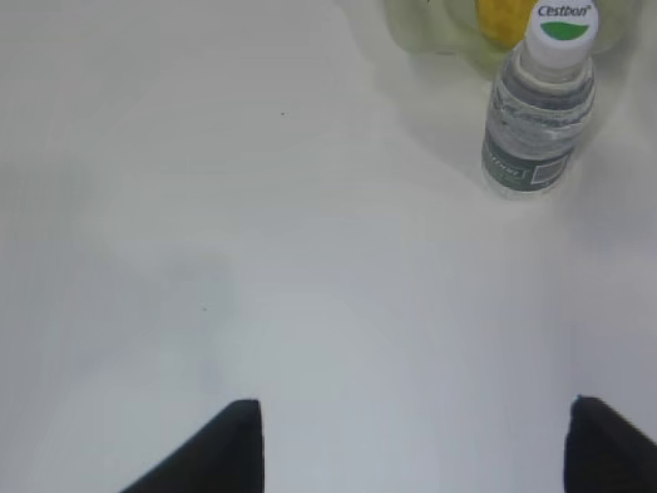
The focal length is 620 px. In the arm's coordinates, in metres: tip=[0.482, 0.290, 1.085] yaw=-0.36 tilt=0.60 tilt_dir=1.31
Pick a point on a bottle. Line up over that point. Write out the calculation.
Bottle: at (542, 94)
Where the gripper would land: (439, 430)
Error right in the picture ≈ 0.057 m
Error up in the picture ≈ 0.173 m
Picture right, in the arm's axes = (cos(yaw), sin(yaw)) = (cos(-0.36), sin(-0.36)) = (0.936, -0.352)
Picture up, in the arm's axes = (-sin(yaw), cos(yaw)) = (0.352, 0.936)
Move = error right * picture right + error up * picture up = 0.057 * (0.936, -0.352) + 0.173 * (0.352, 0.936) = (0.114, 0.142) m
Goal = tip + move = (0.482, 0.290) + (0.114, 0.142) = (0.596, 0.432) m
Length of the move = sqrt(0.114^2 + 0.142^2) = 0.182 m
Already lined up (within 0.02 m)? 0.182 >= 0.02, so no
